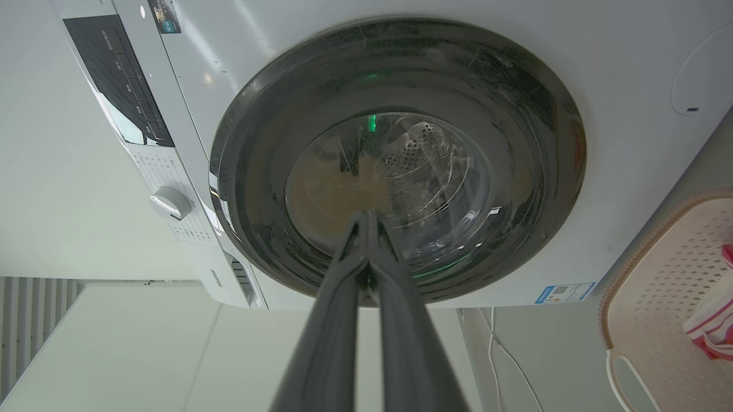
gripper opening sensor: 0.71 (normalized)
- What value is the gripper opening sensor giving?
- The gripper opening reads 0.71 (normalized).
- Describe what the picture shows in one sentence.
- A tilted view of a white front-loading washing machine with its round door shut, a dark gripper in front of it and a pale perforated basket holding pink and white fabric off to the right.
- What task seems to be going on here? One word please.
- Laundry
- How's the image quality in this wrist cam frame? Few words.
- Dim and slightly hazy, gripper blurred
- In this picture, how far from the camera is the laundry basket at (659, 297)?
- 418 mm
